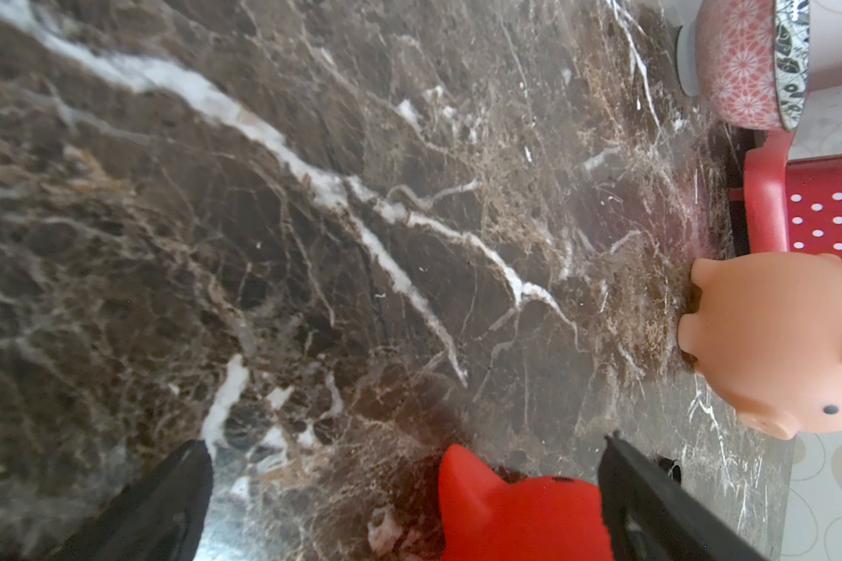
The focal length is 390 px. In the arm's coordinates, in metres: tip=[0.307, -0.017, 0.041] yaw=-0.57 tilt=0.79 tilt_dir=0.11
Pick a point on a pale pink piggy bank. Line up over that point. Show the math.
Pale pink piggy bank: at (788, 335)
Going straight down, the gripper lands at: (337, 415)
Error right in the image ≈ 0.284 m
Error up in the image ≈ -0.007 m, after correcting for the viewing angle (in raw pixels, the point is above the landing spot)
Image right, in the arm's axes = (cos(yaw), sin(yaw)) = (cos(-0.57), sin(-0.57)) = (0.842, -0.540)
Image up, in the arm's axes = (-sin(yaw), cos(yaw)) = (0.540, 0.842)
Move = error right * image right + error up * image up = 0.284 * (0.842, -0.540) + (-0.007) * (0.540, 0.842) = (0.235, -0.159) m
New position = tip + move = (0.307, -0.017) + (0.235, -0.159) = (0.542, -0.176) m
Distance to move = sqrt(0.235^2 + (-0.159)^2) = 0.284 m
Lined up before the move (within 0.02 m)? 0.284 >= 0.02, so no
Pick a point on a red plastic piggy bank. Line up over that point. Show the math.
Red plastic piggy bank: at (526, 534)
Going straight down, the gripper lands at: (337, 415)
Error right in the image ≈ 0.042 m
Error up in the image ≈ -0.031 m
Image right, in the arm's axes = (cos(yaw), sin(yaw)) = (cos(-0.57), sin(-0.57)) = (0.842, -0.540)
Image up, in the arm's axes = (-sin(yaw), cos(yaw)) = (0.540, 0.842)
Move = error right * image right + error up * image up = 0.042 * (0.842, -0.540) + (-0.031) * (0.540, 0.842) = (0.019, -0.049) m
New position = tip + move = (0.307, -0.017) + (0.019, -0.049) = (0.326, -0.066) m
Distance to move = sqrt(0.019^2 + (-0.049)^2) = 0.053 m
Lined up before the move (within 0.02 m)? 0.053 >= 0.02, so no
